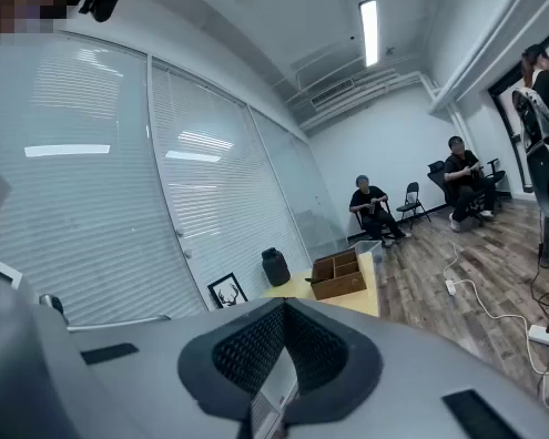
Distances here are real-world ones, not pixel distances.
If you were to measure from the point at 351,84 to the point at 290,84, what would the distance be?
3.800ft

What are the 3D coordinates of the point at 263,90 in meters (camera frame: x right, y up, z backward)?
(-0.201, 1.959, -2.166)

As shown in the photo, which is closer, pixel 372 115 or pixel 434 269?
pixel 434 269

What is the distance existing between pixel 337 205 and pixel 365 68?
279.3 cm

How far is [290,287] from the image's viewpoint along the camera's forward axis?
861 mm

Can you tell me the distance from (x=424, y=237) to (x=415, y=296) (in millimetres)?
1304

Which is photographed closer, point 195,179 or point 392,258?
point 195,179

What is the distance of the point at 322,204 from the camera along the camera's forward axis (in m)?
2.595

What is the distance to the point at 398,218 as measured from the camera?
108.42 inches

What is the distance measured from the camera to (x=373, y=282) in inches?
20.99

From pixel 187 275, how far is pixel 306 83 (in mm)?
3486

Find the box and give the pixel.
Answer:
(339, 273)

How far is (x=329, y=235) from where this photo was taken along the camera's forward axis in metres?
2.363

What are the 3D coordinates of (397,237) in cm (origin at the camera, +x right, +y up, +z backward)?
(201.9, -31.5, -234.0)

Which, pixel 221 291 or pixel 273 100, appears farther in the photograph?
pixel 273 100

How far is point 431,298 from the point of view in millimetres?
989

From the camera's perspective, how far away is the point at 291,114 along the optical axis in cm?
297.0

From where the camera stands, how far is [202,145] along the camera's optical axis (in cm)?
97.9
